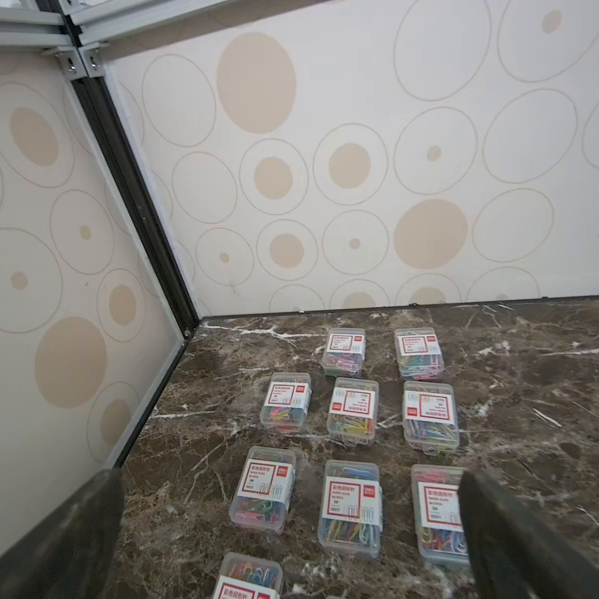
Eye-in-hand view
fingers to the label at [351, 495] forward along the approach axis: 131 mm
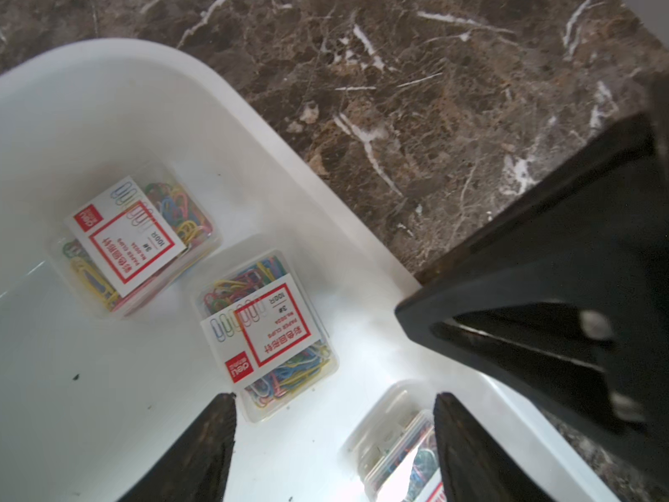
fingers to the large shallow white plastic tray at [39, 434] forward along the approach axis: 22 mm
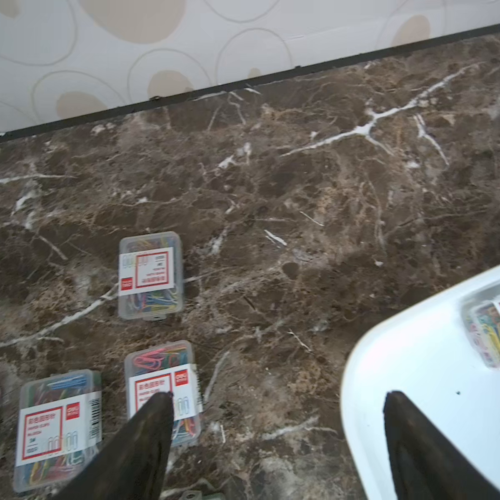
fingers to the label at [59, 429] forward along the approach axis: 66 mm
